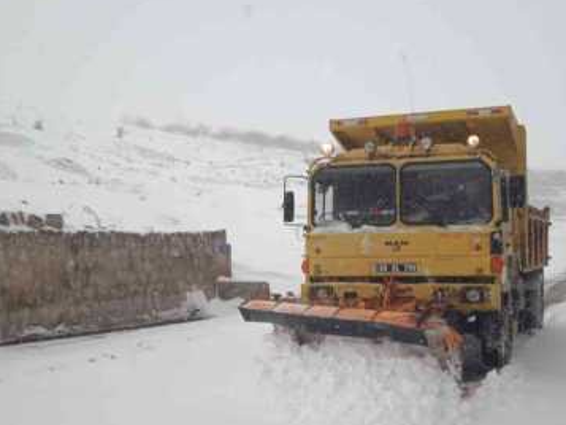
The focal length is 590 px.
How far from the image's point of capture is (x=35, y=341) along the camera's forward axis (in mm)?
9515

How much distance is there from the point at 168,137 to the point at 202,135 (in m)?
8.77

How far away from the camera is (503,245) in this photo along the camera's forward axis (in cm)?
656

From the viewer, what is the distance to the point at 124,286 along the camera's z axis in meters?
11.2

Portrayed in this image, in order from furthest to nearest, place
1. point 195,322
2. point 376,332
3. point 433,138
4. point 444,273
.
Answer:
point 195,322
point 433,138
point 444,273
point 376,332

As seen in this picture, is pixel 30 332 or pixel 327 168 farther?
pixel 30 332

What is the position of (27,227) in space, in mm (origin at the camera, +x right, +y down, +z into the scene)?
(-4167, 262, 9951)

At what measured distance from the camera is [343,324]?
225 inches

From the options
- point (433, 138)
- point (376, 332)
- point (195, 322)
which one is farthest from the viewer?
point (195, 322)

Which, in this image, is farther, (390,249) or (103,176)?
(103,176)

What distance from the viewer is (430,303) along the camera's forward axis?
6453mm

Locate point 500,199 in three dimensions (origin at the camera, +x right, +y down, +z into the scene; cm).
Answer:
(252, -16, 667)

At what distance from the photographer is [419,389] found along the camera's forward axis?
5368mm

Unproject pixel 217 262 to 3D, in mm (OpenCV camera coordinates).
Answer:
(-1466, 1152, 13514)

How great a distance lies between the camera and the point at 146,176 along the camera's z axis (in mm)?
29273

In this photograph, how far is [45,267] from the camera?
9.93 m

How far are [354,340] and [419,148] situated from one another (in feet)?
8.28

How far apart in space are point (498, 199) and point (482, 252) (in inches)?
27.2

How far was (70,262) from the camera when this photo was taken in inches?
407

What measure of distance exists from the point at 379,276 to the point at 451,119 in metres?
2.43

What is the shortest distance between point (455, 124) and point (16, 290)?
280 inches

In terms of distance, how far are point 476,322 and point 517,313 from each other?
208cm

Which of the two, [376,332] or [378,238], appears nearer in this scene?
[376,332]
